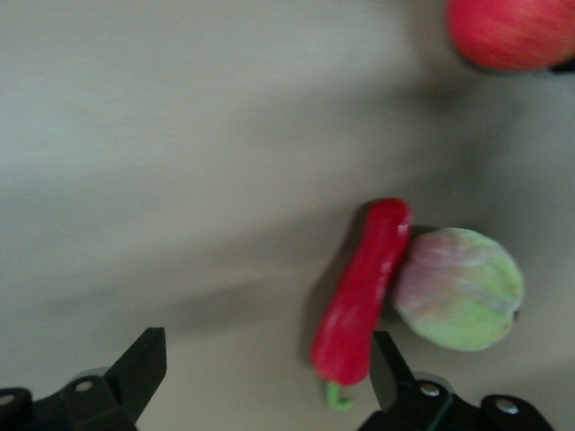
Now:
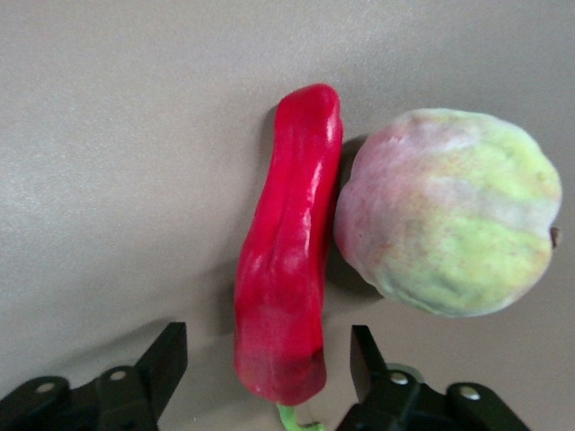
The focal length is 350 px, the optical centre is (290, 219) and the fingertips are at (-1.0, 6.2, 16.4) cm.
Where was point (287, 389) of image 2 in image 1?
[348, 375]
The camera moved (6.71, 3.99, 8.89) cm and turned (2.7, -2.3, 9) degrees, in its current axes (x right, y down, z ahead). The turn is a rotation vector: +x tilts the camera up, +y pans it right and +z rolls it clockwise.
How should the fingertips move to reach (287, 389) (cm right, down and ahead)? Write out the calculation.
Same point in image 1: (348, 375)
Lens distortion: small
Without the rotation = (348, 375) rotated by (-2.7, 2.3, -9) degrees = (390, 384)
Shift in x = 390 − 287 = 103 px
Pixels from centre = 390 − 290 = 100 px
Depth = (focal length × move right − pixels from centre × move ahead) ÷ shift = (350 × 6.71 − 100 × 8.89) ÷ 103 = (2348.5 − 889) ÷ 103 = 1459.5 ÷ 103 = 14.2 cm
Right of the camera = (x − centre x) × depth ÷ focal length = (287 − 290) × 14.2 ÷ 350 = -0.1 cm
Down from the camera = (y − centre y) × depth ÷ focal length = (389 − 219) × 14.2 ÷ 350 = 6.9 cm
From the fingertips = (right, down, depth) − fingertips = (-0.1, 6.9, 14.2) − (-1.0, 6.2, 16.4) = (0.9, 0.7, -2.2) cm
Would the fingertips close on that exact spot? yes
